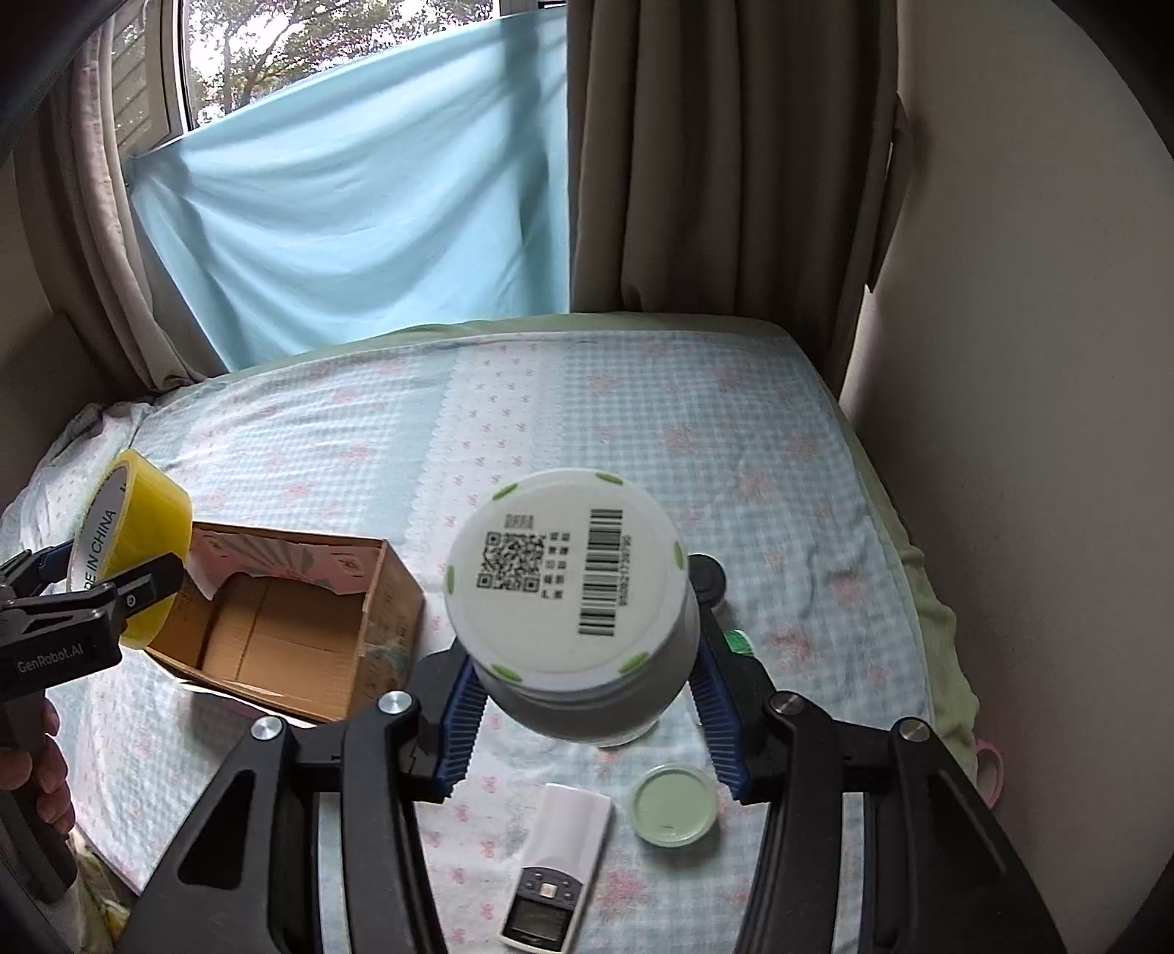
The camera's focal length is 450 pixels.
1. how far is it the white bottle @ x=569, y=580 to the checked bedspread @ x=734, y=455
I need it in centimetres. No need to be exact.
45 centimetres
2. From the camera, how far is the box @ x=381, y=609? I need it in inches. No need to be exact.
13 inches
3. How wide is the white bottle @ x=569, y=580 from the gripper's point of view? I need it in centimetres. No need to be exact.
4 centimetres
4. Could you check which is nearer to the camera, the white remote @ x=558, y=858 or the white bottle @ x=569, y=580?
The white bottle
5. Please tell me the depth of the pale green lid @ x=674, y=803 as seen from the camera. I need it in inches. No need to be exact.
11 inches
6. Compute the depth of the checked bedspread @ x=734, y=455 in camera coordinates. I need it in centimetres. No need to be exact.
49 centimetres
